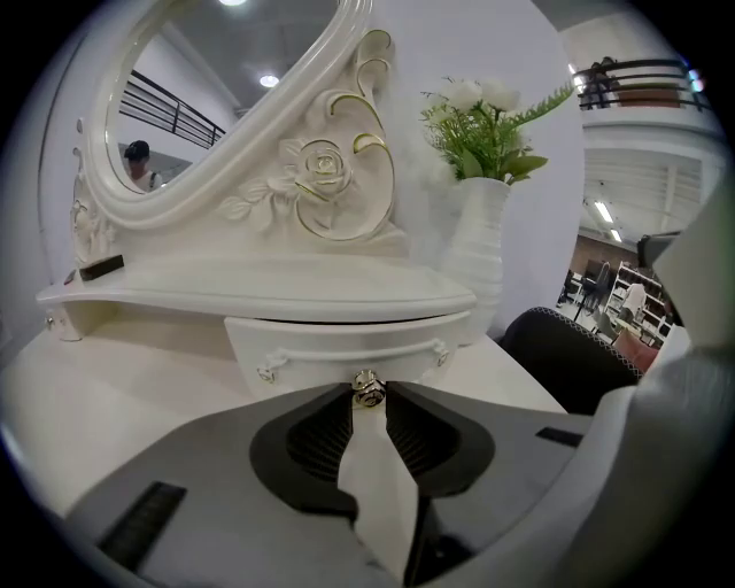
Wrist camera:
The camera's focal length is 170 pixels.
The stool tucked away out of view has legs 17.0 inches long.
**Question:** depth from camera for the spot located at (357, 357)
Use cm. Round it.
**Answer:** About 10cm from the camera.

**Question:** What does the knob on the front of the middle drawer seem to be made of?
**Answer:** Shiny gold-coloured metal

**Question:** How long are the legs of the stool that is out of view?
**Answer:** 17.0 inches

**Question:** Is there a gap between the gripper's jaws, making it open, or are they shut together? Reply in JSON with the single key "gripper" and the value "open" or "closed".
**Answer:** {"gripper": "open"}

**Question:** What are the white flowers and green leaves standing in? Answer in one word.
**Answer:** Vase

